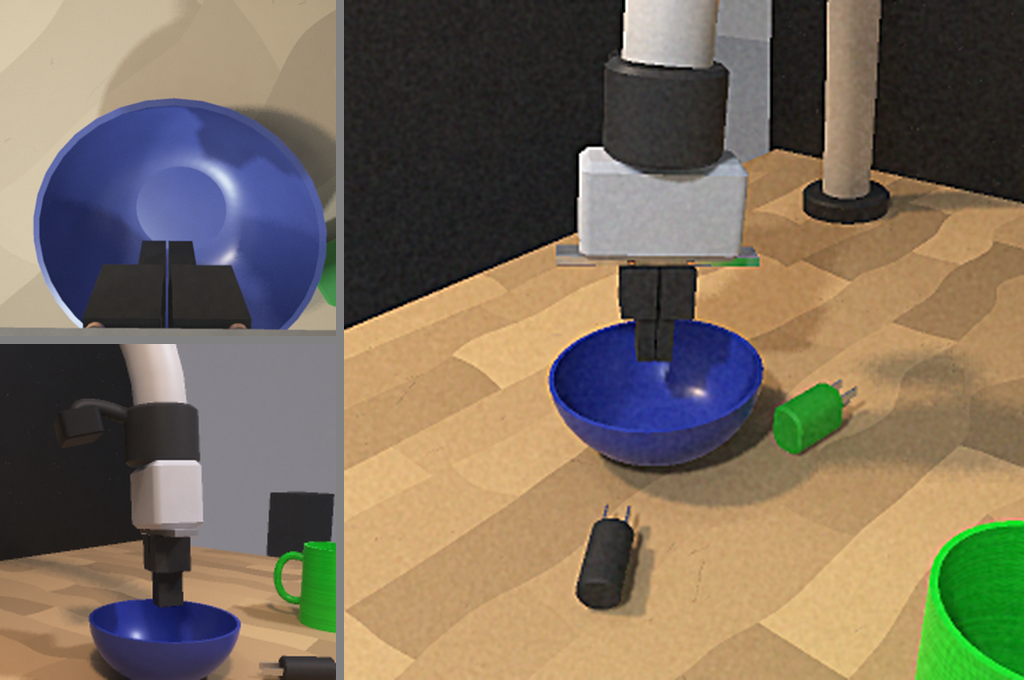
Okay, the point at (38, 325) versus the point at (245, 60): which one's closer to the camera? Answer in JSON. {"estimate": "point at (245, 60)"}
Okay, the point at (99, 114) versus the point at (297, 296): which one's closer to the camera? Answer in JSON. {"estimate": "point at (297, 296)"}
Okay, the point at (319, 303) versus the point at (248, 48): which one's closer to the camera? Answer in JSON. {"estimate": "point at (248, 48)"}
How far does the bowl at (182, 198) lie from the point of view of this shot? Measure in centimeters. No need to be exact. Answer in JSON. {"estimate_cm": 21}
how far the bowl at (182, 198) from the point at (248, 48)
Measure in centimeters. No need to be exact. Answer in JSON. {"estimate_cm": 9}
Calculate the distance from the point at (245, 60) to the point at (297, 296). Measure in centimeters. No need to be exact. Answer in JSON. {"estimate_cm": 12}
